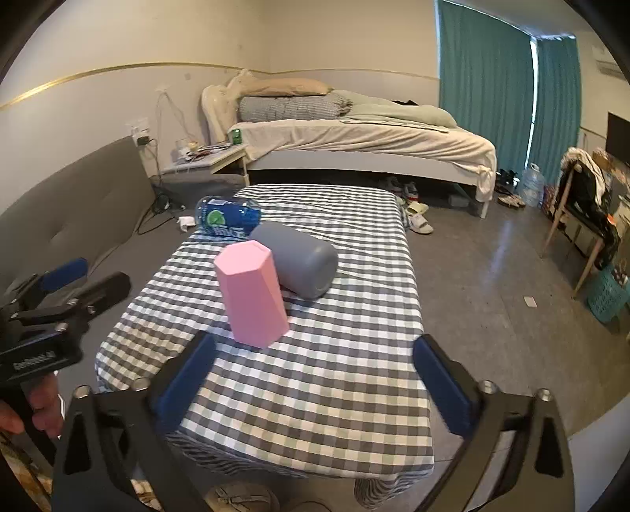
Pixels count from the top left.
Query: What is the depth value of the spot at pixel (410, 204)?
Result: 1.631 meters
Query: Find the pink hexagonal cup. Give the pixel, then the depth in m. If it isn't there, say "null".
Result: (252, 292), 0.205 meters
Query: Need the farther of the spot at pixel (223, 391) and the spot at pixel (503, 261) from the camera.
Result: The spot at pixel (503, 261)
